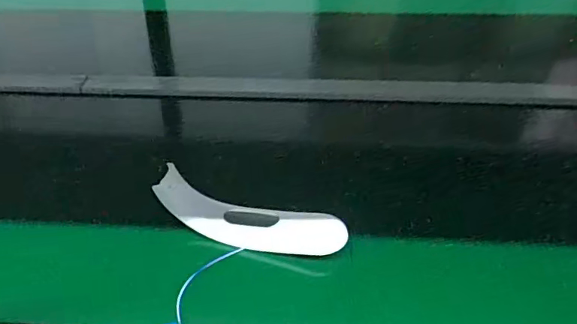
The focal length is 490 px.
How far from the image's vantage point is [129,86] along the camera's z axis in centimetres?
108.8

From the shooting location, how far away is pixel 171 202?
0.504 m

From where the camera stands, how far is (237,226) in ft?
1.690

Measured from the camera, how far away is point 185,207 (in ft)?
1.670

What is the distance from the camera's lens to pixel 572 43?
203.1 cm

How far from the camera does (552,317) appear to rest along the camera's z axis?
2.630 feet

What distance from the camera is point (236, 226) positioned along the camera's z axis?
0.515m

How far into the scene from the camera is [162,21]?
44.40 inches
